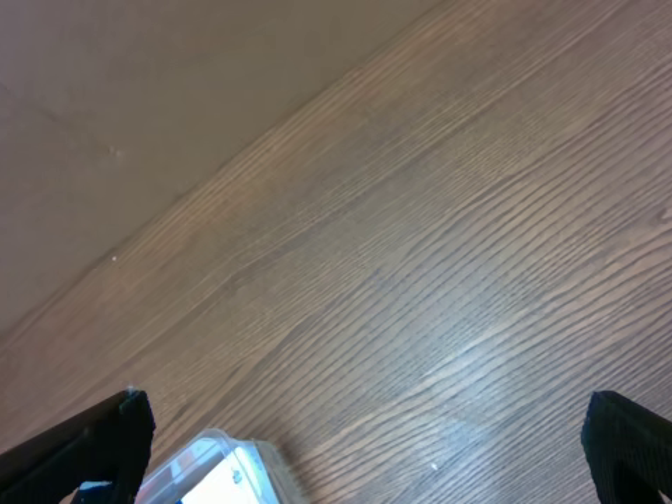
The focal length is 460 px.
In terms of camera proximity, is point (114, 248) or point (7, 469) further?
point (114, 248)

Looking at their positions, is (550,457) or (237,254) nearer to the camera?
(550,457)

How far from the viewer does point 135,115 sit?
0.488m

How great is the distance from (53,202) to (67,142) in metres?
0.089

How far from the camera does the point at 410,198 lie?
50.0cm

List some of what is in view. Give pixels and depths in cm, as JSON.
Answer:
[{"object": "table", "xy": [479, 210], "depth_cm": 46.7}]

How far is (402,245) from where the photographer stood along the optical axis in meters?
0.486

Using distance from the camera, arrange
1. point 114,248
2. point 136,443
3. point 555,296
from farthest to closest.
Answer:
point 114,248, point 555,296, point 136,443

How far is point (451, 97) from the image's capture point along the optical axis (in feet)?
1.715

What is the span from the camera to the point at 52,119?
1.478 feet

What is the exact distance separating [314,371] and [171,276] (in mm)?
237

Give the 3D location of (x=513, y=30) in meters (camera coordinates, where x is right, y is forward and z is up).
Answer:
(0.210, 0.522, 0.263)

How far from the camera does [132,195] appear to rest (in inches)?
22.72

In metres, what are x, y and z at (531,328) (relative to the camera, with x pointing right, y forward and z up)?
(0.182, 0.412, -0.071)

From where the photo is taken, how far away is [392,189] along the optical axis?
0.512 metres

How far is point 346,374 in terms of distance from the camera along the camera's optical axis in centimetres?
46.4

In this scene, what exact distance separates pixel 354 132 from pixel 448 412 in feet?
1.106

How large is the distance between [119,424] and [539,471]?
1.273ft
